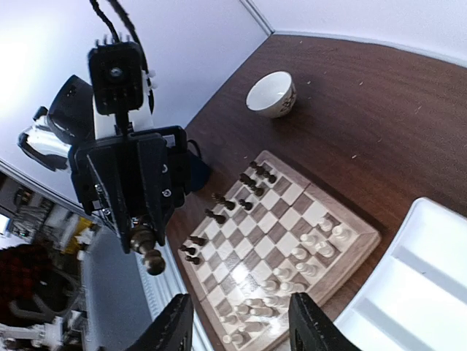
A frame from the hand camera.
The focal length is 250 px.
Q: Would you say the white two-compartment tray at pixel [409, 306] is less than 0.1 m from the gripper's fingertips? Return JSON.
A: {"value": false}
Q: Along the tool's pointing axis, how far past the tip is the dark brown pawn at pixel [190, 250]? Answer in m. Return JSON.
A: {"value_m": 0.310}
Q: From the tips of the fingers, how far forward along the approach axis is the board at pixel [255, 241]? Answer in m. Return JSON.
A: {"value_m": 0.261}
